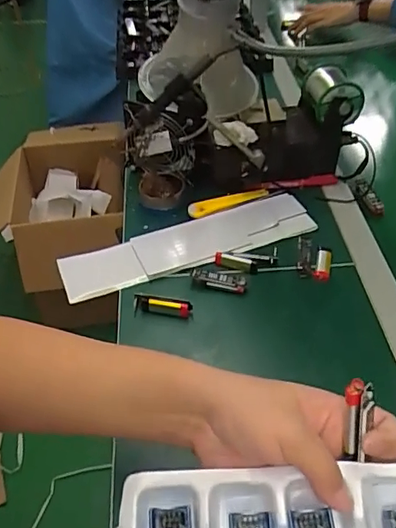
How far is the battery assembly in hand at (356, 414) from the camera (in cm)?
32.5
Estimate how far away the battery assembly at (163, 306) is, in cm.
58.0
